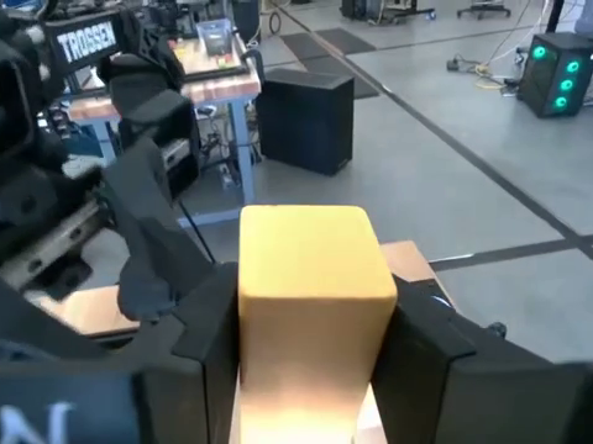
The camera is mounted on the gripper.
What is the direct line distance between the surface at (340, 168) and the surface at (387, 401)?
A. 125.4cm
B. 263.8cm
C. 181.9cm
B
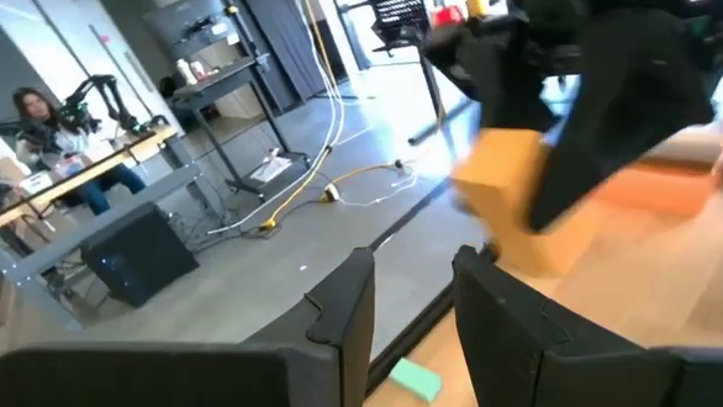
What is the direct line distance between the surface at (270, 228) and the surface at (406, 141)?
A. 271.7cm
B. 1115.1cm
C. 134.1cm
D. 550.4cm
C
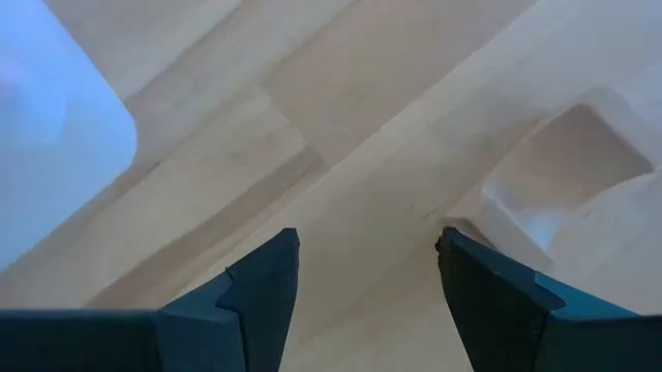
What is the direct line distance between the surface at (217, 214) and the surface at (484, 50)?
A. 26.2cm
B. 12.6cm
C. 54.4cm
B
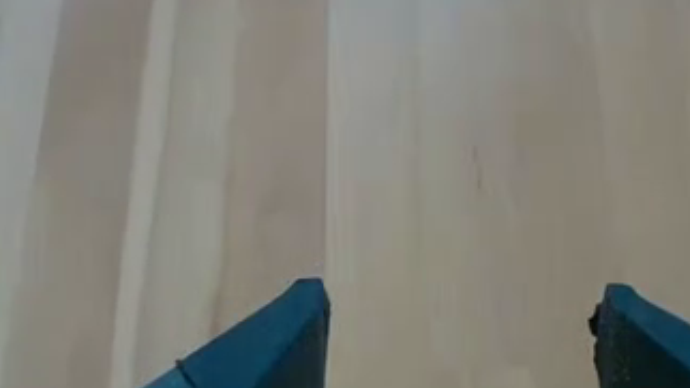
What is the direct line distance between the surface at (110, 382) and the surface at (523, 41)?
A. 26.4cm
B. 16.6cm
A
